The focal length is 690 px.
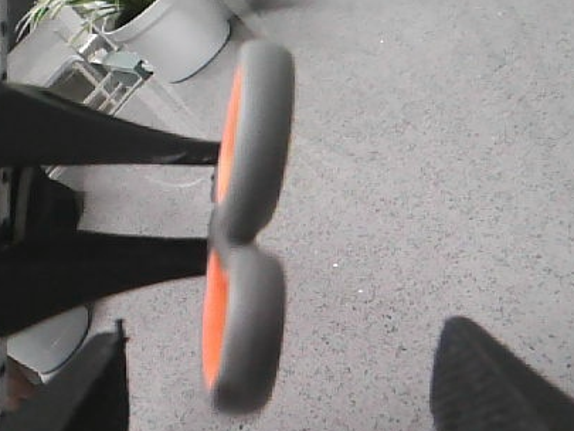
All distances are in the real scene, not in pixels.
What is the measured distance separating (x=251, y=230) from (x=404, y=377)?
365mm

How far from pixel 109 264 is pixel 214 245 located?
0.073 m

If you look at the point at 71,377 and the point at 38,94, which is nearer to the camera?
the point at 71,377

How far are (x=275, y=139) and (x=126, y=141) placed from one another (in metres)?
0.097

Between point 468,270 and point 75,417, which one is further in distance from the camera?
point 468,270

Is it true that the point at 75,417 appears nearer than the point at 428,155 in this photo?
Yes

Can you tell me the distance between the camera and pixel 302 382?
1.769 feet

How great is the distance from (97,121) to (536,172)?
401 millimetres

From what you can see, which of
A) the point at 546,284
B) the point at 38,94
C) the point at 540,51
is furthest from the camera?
the point at 540,51

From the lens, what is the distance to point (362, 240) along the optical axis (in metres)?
0.603

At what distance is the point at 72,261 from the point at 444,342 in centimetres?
13.7

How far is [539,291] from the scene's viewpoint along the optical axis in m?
0.461

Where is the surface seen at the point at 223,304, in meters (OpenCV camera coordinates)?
(-0.013, 0.018, 0.139)

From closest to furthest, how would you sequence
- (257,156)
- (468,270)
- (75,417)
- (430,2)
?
(75,417) < (257,156) < (468,270) < (430,2)

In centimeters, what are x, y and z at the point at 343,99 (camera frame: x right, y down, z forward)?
(6.4, -13.1, 78.1)

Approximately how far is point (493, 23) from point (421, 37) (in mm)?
92

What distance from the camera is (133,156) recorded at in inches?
8.66

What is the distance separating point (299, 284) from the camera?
61.6 cm

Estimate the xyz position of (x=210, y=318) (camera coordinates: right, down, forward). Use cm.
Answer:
(-1.6, 2.2, 14.9)

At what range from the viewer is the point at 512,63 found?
0.634 m

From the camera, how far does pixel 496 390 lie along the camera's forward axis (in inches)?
3.53

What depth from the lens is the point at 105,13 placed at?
1.096 meters

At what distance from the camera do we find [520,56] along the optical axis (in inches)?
24.93
